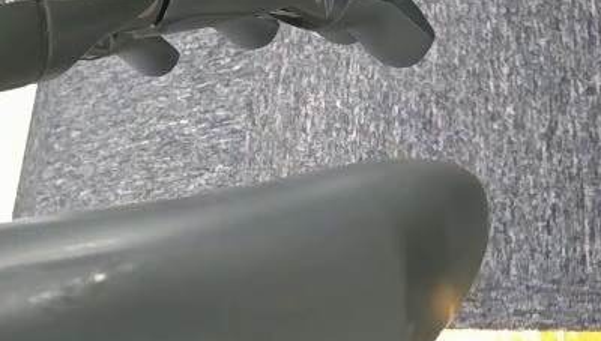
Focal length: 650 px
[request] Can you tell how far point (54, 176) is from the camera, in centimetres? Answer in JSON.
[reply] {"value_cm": 106.2}
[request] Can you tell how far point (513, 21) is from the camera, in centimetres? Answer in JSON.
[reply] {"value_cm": 63.5}
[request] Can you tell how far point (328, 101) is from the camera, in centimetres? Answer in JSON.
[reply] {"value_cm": 74.2}
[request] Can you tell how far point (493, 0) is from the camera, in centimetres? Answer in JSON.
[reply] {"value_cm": 65.7}
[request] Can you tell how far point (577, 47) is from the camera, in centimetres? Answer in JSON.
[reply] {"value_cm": 58.9}
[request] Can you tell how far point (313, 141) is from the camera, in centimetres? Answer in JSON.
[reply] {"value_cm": 73.8}
